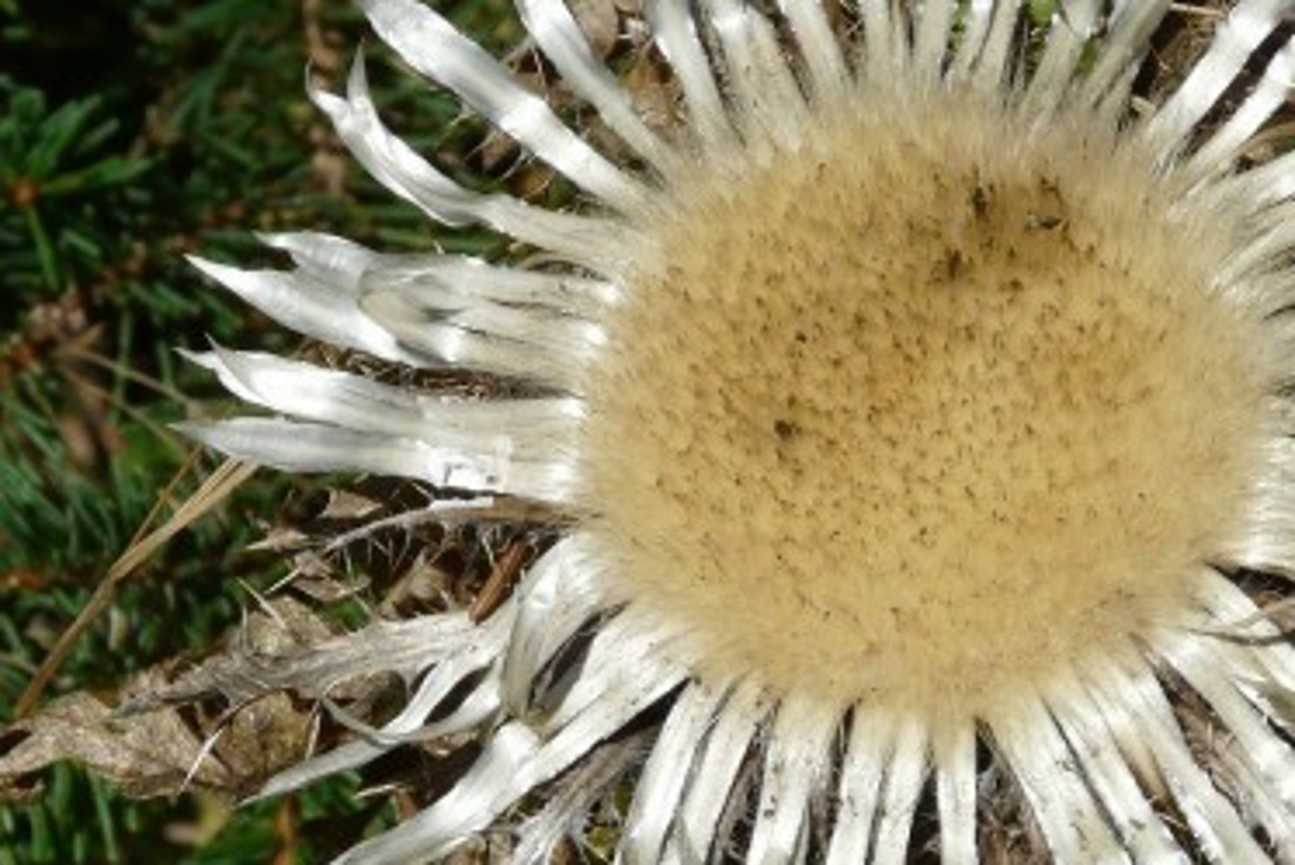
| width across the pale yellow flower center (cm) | 4.1 |
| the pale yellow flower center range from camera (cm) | 22.2 |
